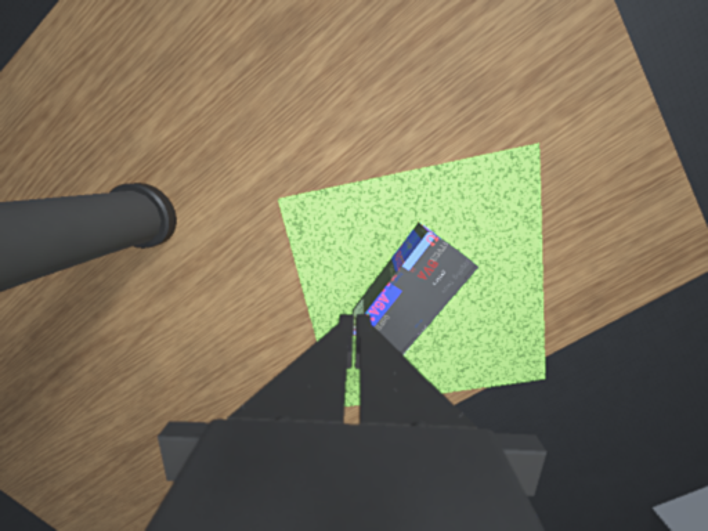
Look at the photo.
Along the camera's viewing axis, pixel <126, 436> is 55 cm out.
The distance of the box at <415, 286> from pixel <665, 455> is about 239 cm.
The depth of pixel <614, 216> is 40 cm.
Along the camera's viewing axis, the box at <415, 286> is 37 cm out.
